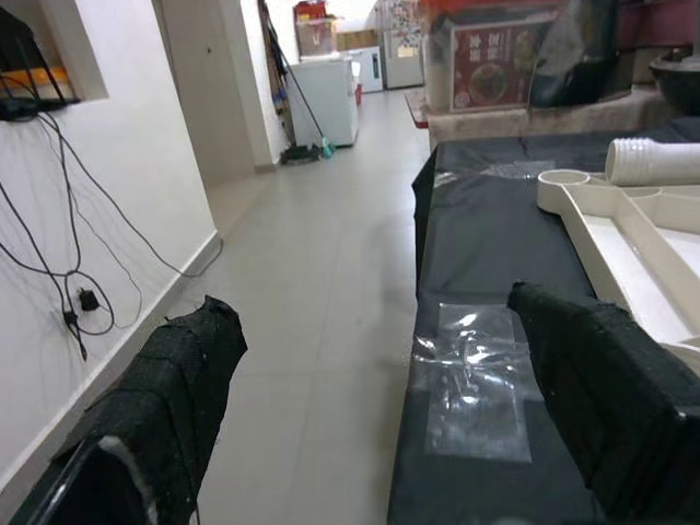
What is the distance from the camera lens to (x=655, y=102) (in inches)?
38.52

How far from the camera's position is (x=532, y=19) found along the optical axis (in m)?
1.020

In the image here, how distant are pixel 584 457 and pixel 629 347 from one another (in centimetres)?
2.2

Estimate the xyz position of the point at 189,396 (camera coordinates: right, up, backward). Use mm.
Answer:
(-28, -22, -75)

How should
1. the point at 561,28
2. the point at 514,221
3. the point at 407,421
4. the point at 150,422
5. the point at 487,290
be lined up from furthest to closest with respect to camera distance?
the point at 561,28 > the point at 514,221 > the point at 487,290 > the point at 407,421 > the point at 150,422

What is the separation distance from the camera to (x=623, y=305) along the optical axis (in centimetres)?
31.0

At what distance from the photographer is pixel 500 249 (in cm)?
45.6

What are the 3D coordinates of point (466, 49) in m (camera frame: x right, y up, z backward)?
(0.273, 0.516, -1.066)

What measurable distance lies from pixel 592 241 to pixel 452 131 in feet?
2.617

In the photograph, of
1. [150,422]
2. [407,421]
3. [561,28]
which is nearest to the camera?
[150,422]

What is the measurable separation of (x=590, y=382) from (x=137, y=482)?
73 millimetres

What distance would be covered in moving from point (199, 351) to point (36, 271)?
1.411 meters

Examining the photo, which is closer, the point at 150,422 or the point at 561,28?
the point at 150,422

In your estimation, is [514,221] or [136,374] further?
[514,221]

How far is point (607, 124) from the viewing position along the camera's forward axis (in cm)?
107.0

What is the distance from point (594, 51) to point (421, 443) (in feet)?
3.718

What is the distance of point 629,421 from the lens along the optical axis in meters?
0.067

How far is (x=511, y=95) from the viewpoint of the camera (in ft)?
3.609

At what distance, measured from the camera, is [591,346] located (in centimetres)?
7.6

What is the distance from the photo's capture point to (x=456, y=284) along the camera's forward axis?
41.0cm

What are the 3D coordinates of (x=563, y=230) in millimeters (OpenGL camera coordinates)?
(228, 36, -480)

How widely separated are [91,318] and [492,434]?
147.4cm

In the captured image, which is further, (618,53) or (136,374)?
(618,53)
